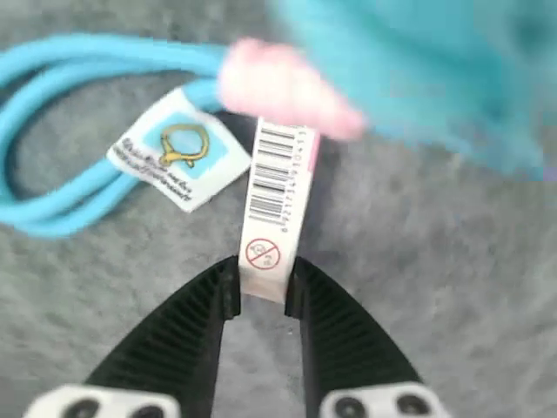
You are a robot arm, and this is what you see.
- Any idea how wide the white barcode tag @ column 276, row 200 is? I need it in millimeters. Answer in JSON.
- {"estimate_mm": 17}
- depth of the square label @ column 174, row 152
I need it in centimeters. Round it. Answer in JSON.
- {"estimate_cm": 11}
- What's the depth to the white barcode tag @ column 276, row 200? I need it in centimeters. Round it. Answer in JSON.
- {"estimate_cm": 11}
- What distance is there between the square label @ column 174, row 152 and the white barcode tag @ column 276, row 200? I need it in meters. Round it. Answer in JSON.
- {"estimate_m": 0.03}
